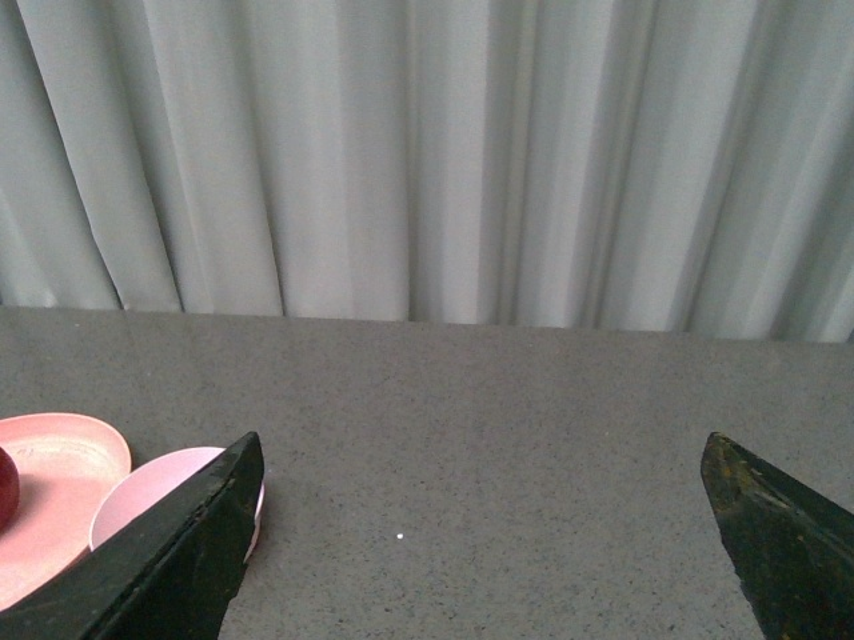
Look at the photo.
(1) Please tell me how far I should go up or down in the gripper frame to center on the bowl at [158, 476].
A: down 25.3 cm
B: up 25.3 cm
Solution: A
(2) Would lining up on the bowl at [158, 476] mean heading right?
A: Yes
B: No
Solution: B
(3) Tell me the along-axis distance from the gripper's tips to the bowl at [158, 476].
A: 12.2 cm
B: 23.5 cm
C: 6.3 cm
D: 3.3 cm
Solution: B
